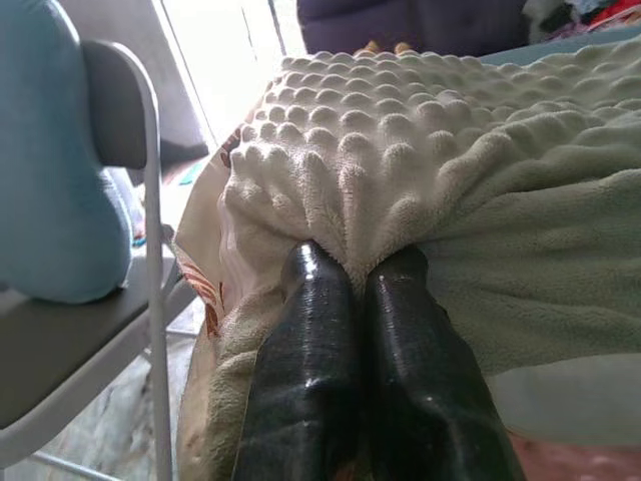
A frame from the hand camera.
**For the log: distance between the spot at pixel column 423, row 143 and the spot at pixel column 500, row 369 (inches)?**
Around 2.5 in, point to point.

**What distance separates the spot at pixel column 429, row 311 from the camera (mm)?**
Depth: 69 mm.

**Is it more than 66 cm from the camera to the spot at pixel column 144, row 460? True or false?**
true

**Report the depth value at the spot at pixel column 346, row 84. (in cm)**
18.0 cm from the camera.

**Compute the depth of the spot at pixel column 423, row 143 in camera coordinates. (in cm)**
Maybe 11.6 cm.

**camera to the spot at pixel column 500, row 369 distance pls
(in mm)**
About 92 mm.

